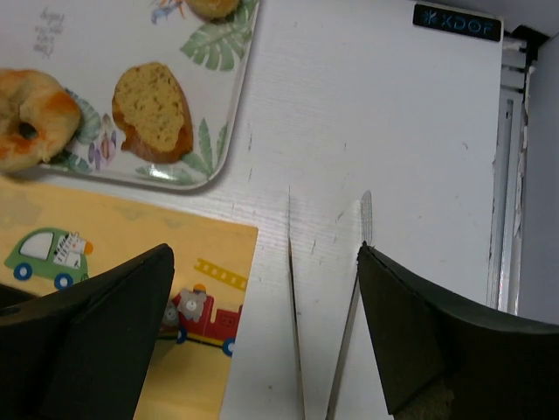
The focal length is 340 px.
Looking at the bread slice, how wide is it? approx. 7.9 centimeters
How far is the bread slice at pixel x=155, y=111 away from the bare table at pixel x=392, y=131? approx. 26.2 centimeters
